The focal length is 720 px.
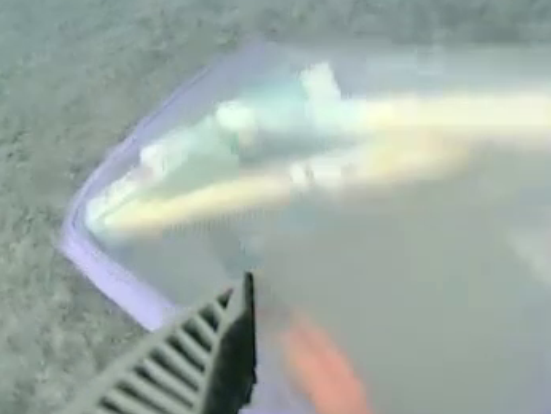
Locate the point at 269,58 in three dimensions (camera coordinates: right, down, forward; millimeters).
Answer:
(-3, -68, 328)

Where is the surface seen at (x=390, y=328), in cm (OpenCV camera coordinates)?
(3.9, 4.1, 24.4)

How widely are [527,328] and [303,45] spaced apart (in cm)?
16.6

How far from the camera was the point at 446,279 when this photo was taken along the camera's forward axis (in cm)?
25.4

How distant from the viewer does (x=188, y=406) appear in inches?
3.83

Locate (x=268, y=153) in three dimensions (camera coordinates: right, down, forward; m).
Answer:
(-0.003, -0.021, 0.285)

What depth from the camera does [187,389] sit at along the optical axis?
101 mm

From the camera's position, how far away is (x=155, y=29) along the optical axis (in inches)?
13.66

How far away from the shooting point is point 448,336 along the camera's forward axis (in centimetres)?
24.2

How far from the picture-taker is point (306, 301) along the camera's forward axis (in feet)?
0.81

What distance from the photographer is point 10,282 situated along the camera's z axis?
280 mm

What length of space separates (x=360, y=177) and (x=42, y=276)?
0.13 m

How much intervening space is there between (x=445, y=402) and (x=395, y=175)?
8.9cm

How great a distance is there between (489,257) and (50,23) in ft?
0.77

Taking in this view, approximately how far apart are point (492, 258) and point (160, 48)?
0.597 feet

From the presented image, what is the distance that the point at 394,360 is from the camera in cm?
23.7

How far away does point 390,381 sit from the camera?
0.763 ft

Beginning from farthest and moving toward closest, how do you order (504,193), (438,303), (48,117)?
(48,117) → (504,193) → (438,303)

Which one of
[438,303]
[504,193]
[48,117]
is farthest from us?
[48,117]

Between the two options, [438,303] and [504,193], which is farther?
[504,193]

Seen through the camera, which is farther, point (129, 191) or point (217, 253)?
point (129, 191)

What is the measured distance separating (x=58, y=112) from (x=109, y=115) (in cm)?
2.3
